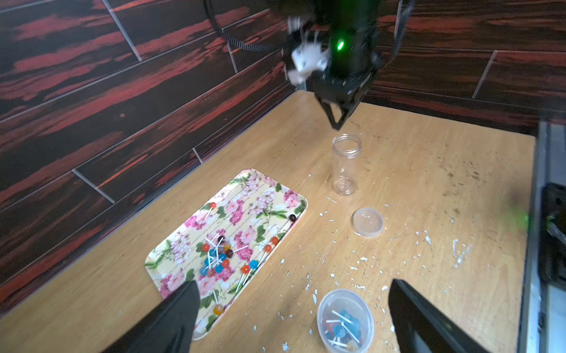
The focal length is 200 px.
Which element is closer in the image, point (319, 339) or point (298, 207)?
point (319, 339)

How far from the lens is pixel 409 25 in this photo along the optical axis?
51.3cm

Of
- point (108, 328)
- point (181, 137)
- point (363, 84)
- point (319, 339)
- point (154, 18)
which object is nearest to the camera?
point (363, 84)

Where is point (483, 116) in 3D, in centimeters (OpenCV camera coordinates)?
(51.6, -15.6, 52.9)

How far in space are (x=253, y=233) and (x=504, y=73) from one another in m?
0.663

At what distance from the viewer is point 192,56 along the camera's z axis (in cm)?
49.2

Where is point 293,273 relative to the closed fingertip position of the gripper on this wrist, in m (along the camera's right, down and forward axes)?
(0.006, 0.104, 0.250)

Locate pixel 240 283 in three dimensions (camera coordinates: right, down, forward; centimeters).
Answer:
(-8.6, 16.9, 34.1)

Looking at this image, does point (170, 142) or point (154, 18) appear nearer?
point (154, 18)

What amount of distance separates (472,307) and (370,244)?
149mm

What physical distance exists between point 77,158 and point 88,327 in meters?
0.290

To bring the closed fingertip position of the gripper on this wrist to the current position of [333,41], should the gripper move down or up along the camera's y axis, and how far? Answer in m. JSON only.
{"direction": "up", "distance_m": 0.203}

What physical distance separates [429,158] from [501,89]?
240mm

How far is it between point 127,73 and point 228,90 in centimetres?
24.8

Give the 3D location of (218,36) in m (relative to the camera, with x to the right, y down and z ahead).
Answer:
(-0.190, -0.352, 0.524)

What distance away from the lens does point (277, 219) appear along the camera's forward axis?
0.417 m

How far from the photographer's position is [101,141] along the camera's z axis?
0.411m

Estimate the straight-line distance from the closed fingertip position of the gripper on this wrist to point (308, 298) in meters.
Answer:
0.258

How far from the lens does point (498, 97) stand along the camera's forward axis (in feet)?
1.606

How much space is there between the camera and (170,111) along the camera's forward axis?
19.39 inches

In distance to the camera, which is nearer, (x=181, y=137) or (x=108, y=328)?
(x=108, y=328)

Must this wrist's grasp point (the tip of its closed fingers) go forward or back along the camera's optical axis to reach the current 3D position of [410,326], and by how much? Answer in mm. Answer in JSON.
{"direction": "back", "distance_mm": 28}

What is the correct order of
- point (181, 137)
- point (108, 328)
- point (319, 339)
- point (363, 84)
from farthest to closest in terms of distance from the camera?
point (181, 137), point (108, 328), point (319, 339), point (363, 84)

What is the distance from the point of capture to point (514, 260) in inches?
12.05

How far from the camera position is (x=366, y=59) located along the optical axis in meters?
0.236

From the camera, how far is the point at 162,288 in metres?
0.352

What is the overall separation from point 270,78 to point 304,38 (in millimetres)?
453
